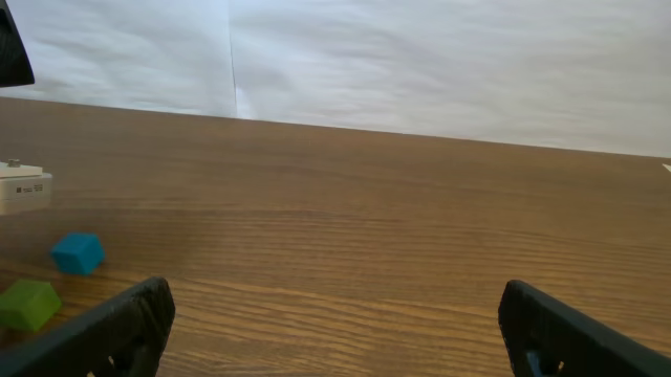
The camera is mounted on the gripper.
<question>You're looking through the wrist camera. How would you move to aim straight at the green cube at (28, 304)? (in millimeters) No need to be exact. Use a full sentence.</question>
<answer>Move 229 mm to the left and 120 mm down to align with the green cube at (28, 304).</answer>
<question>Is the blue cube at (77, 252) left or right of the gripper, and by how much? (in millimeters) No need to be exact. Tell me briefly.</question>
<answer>Estimate: 229 mm to the left.</answer>
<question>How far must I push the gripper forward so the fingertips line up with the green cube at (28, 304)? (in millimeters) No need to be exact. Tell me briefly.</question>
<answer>The green cube at (28, 304): 106 mm.</answer>
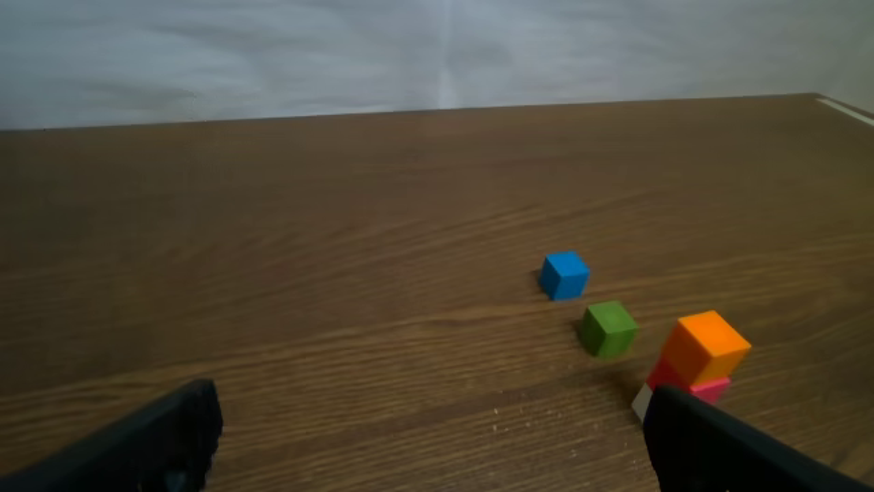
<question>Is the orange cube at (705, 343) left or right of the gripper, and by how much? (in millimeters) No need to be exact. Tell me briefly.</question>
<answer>Estimate: 139 mm to the right.</answer>
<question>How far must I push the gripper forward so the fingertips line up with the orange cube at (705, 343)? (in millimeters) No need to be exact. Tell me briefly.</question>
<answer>The orange cube at (705, 343): 123 mm.</answer>
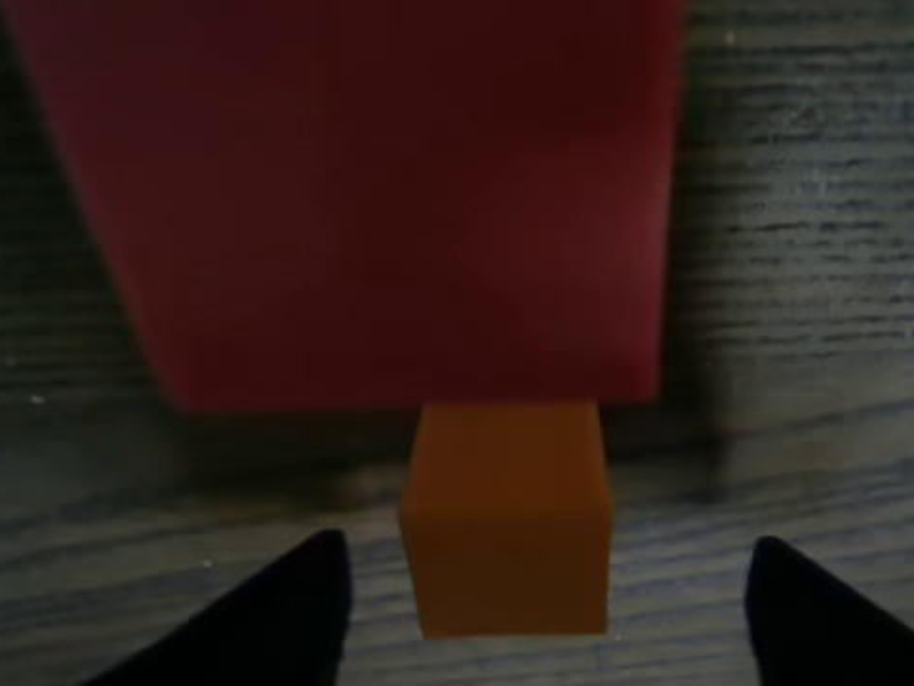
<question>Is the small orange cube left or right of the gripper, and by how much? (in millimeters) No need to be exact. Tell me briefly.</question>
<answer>Estimate: 3 mm to the left.</answer>
